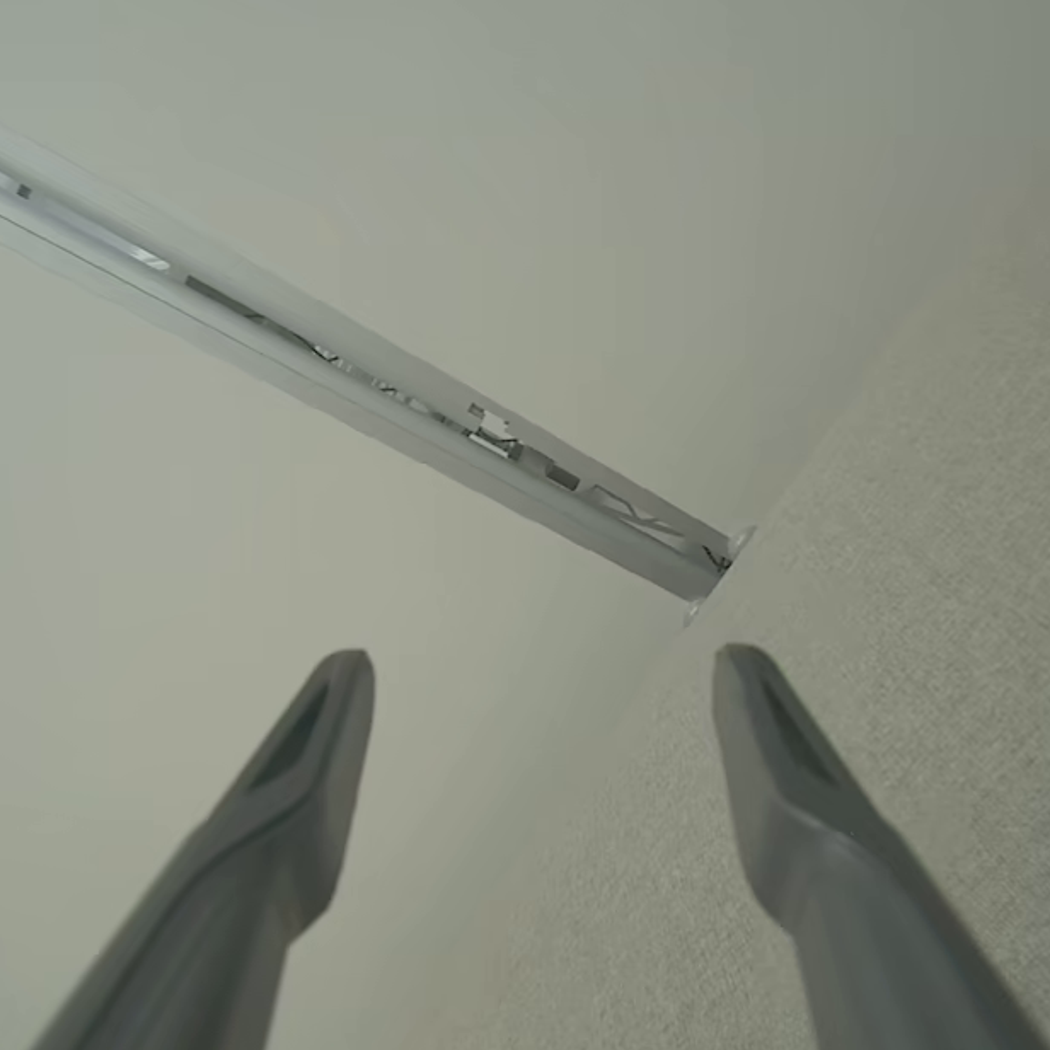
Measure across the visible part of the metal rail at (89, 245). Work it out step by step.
Real span ≈ 7.4 cm
Endpoints: (73, 277), (119, 189)
Span in the image = √((119 - 73)² + (277 - 189)²) = 99 px
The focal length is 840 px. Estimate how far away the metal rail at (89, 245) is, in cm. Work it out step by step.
Distance = focal length · real span / span in the image = 840 · 7.4 / 99 = 62.8 cm
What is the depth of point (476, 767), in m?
0.803
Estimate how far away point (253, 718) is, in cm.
76.9
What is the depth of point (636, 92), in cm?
60.6
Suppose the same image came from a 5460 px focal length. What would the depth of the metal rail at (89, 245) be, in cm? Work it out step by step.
Distance = focal length · real span / span in the image = 5460 · 7.4 / 99 = 408.1 cm
